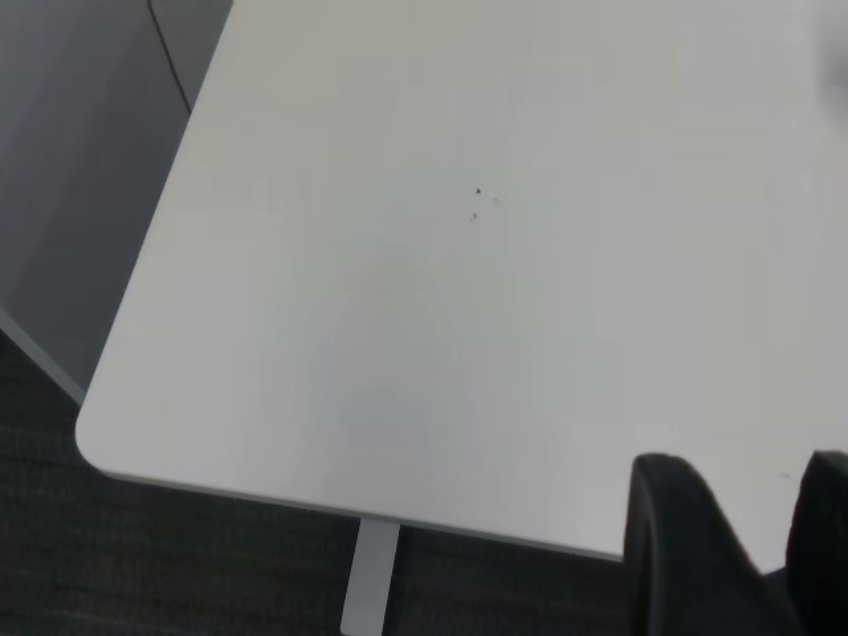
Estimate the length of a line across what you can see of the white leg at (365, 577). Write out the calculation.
Actual size ≈ 5.5 cm
Endpoints: (350, 575), (389, 582)
Size in the image = √((389 − 350)² + (582 − 575)²) = 40 px
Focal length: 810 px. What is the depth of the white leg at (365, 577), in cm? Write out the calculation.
Distance = focal length × actual size / size in the image = 810 × 5.5 / 40 = 111.4 cm
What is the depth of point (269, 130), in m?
0.606
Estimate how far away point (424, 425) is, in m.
0.498
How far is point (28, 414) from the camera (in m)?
1.274
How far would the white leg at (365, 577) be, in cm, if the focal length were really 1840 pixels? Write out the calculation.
Distance = focal length × actual size / size in the image = 1840 × 5.5 / 40 = 253.0 cm
